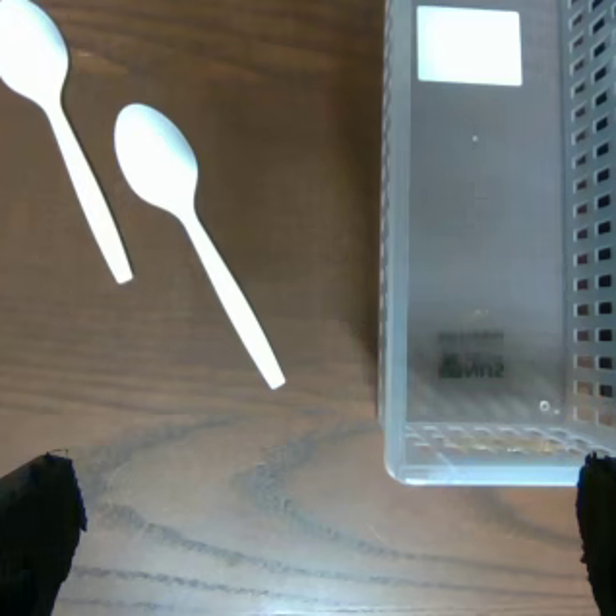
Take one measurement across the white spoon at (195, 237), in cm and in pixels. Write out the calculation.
Physical size ≈ 16.9 cm
Edges: (129, 105), (271, 389)
Size in the image = sqrt((271 - 129)^2 + (389 - 105)^2) = 318 px
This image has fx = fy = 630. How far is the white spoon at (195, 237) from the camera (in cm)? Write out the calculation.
Distance = focal length * physical size / size in the image = 630 * 16.9 / 318 = 33.5 cm
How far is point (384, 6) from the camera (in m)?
0.36
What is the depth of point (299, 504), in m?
0.32
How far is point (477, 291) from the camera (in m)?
0.34
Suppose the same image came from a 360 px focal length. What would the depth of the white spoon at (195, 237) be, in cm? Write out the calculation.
Distance = focal length * physical size / size in the image = 360 * 16.9 / 318 = 19.1 cm
